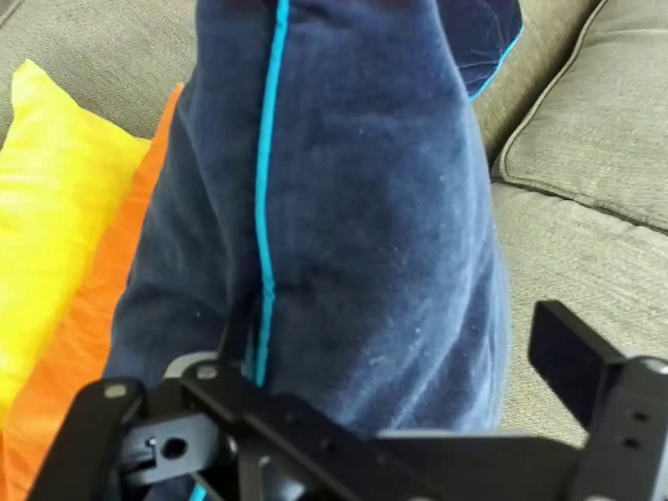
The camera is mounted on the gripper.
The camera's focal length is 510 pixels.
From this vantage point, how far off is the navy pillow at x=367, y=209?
Approx. 0.147 meters

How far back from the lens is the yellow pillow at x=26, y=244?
Approx. 0.441 meters

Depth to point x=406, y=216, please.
Approx. 0.148 meters

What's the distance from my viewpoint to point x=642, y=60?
Approx. 0.772 meters

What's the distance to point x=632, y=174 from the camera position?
Approx. 0.706 meters

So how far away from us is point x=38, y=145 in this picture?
Approx. 0.450 meters

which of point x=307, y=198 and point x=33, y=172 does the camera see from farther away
Point x=33, y=172

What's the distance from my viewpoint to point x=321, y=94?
Approx. 0.147 meters

